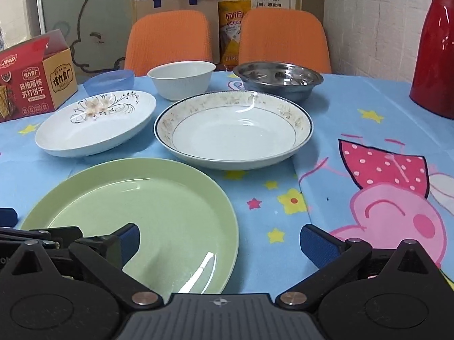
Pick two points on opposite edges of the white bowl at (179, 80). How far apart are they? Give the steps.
Real span ≈ 9.2 cm
Opposite edges: (154, 85), (211, 75)
Apparent span = √((211 − 154)² + (85 − 75)²) = 58 px
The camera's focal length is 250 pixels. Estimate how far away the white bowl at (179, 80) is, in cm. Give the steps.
Distance = focal length × real span ÷ apparent span = 250 × 9.2 ÷ 58 = 39.7 cm
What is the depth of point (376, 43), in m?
0.729
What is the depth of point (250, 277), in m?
0.155
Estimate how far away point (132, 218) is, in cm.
20.2
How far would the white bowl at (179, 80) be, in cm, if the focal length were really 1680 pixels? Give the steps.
Distance = focal length × real span ÷ apparent span = 1680 × 9.2 ÷ 58 = 266.5 cm
